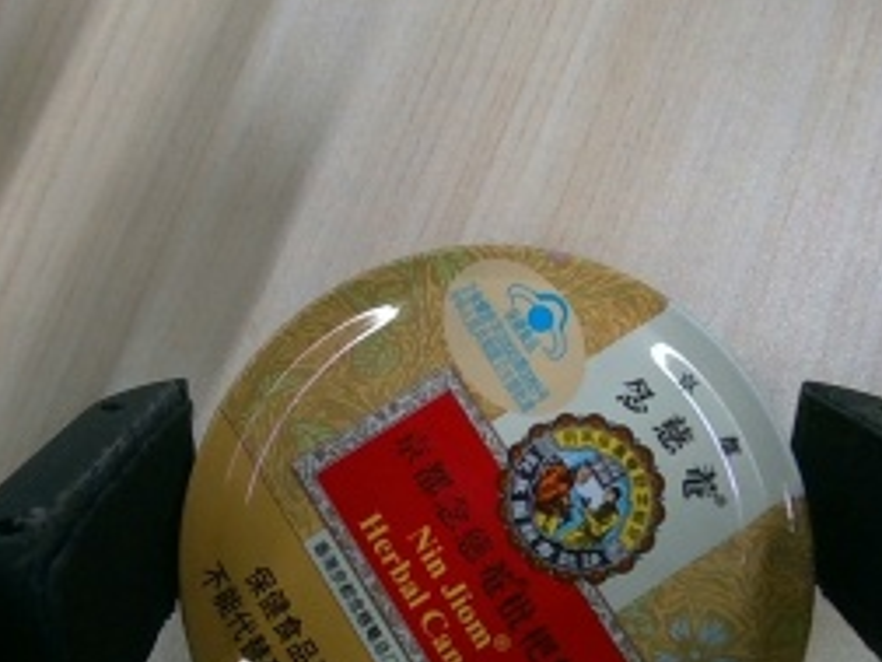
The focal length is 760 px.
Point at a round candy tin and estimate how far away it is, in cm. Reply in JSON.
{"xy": [498, 590], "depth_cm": 8.3}
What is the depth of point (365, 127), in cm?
11.6
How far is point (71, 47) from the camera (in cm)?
11.9
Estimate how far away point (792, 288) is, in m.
0.112
